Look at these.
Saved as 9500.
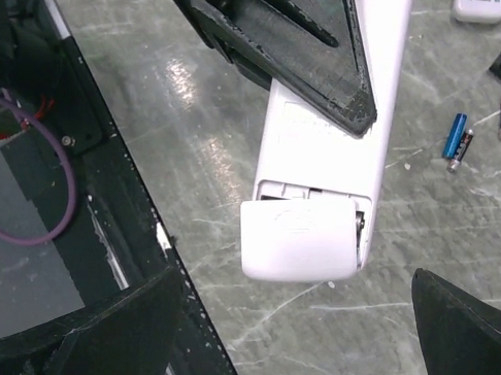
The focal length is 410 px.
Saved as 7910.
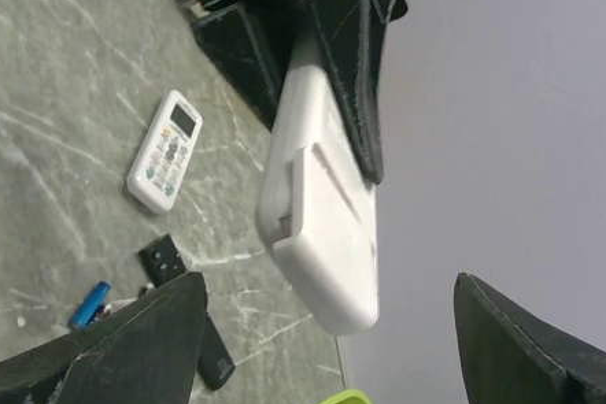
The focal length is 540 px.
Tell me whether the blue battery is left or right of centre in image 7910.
Left
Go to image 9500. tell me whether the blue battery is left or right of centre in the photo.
Right
